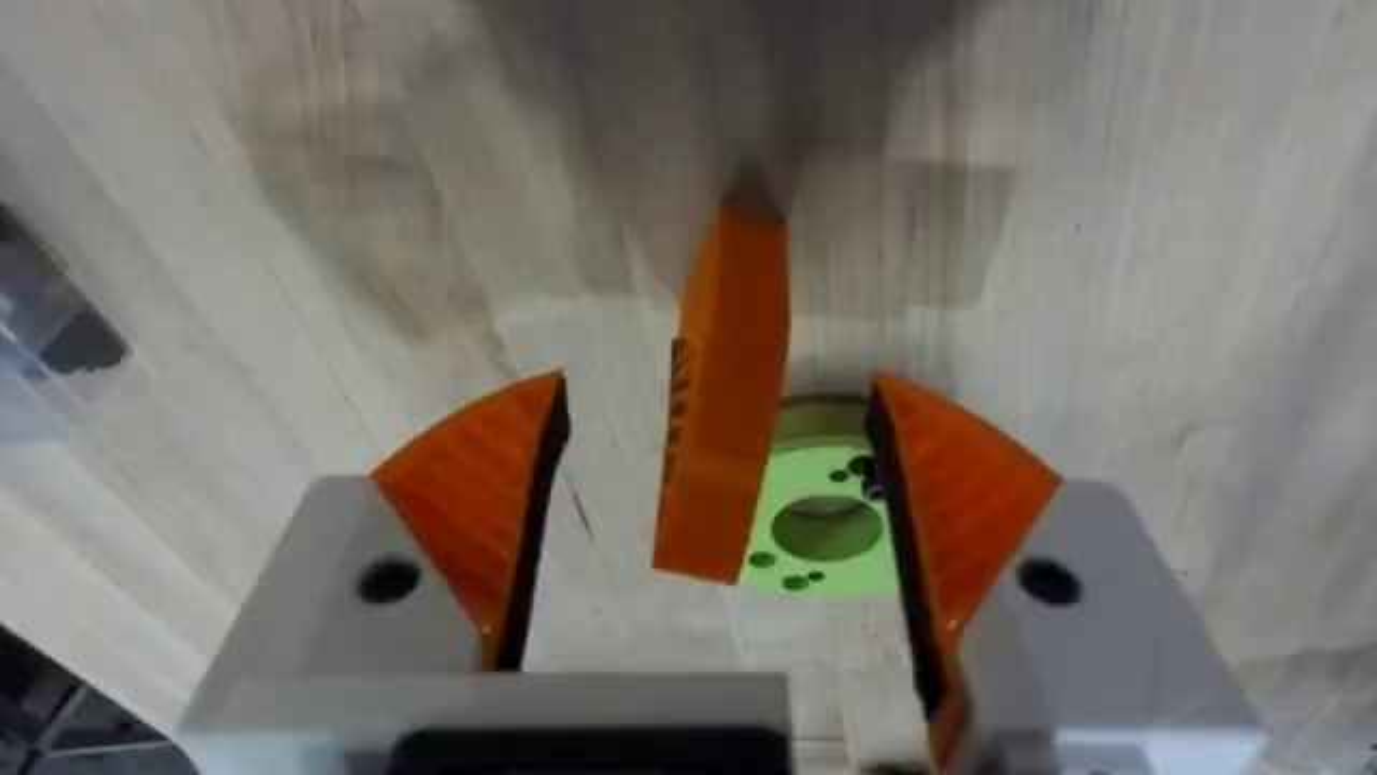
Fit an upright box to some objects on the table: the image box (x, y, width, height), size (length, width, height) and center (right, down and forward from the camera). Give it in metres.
- orange block: [652, 207, 138, 376], [0.040, 0.022, 0.088], [0.008, -0.005, 0.189] m

